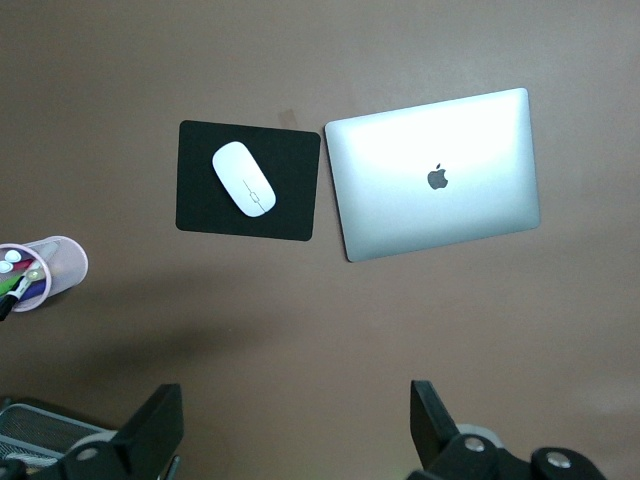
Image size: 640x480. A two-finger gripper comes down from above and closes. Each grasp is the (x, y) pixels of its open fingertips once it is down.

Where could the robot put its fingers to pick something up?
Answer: [[223, 193], [267, 166]]

